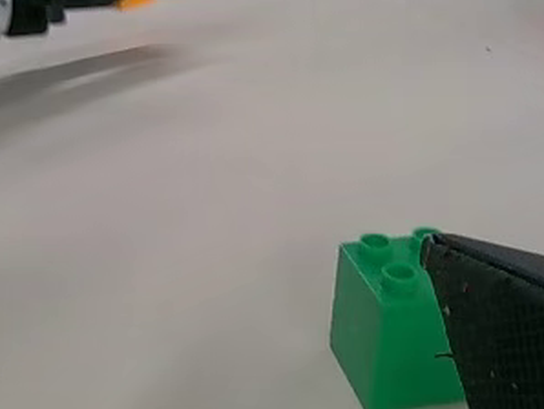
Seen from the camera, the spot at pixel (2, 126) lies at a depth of 16 inches.
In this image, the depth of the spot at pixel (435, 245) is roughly 4 inches.
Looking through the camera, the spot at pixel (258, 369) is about 9 inches away.
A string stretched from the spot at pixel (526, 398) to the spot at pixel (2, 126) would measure 15 inches.
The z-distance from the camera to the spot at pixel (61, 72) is 19 inches.
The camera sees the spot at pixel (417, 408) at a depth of 8 inches.
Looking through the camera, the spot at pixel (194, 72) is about 19 inches away.
